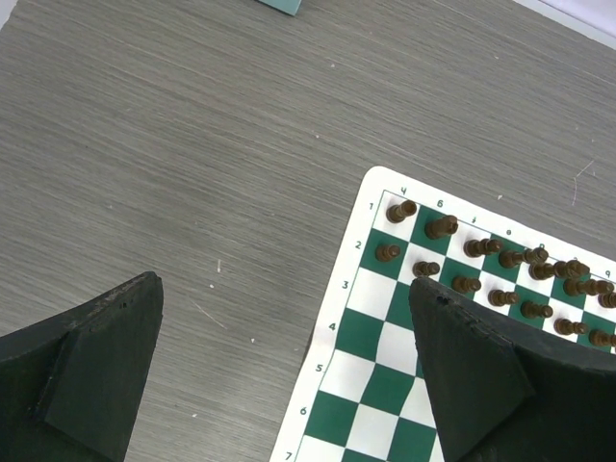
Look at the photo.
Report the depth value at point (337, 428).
34.1 centimeters.
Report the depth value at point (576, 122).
43.4 centimeters.
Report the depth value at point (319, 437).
33.8 centimeters.
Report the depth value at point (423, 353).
13.2 centimeters.
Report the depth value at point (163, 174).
34.5 centimeters.
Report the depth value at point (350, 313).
35.8 centimeters.
